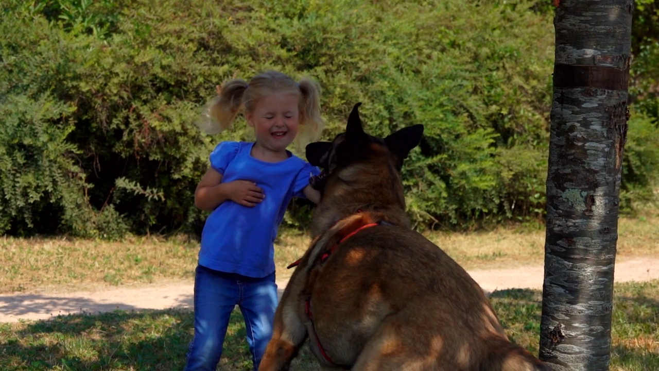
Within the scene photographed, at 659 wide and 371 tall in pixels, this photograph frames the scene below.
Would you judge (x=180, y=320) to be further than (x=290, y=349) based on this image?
Yes

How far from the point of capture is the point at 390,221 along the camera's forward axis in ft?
11.4

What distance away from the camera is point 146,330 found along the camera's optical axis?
6.50 m

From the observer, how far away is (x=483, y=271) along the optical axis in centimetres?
1052

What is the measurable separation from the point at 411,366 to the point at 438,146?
33.2ft

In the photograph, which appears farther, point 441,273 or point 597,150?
point 597,150

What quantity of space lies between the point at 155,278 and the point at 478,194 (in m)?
5.88

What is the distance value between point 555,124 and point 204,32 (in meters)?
8.38

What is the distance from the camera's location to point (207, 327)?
13.2 feet

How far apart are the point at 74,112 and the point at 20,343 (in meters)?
5.54

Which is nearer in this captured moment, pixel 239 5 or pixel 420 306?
pixel 420 306

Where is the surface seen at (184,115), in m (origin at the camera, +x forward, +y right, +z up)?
(10.65, -2.09, 1.01)

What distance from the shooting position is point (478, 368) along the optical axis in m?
2.75

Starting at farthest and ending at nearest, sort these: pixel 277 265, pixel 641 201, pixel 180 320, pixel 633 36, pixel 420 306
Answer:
1. pixel 633 36
2. pixel 641 201
3. pixel 277 265
4. pixel 180 320
5. pixel 420 306

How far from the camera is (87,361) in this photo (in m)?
5.39

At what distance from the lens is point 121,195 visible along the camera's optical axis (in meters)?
11.5

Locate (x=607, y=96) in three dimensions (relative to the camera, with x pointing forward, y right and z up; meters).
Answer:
(3.62, 1.36, 0.44)

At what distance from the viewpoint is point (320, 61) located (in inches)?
464

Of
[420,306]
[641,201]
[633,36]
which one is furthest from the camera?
[633,36]

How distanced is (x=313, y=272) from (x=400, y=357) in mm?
738

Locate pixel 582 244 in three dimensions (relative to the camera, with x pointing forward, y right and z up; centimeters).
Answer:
(368, 126, -29)

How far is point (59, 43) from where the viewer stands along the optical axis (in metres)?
10.8

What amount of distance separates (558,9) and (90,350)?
13.7ft
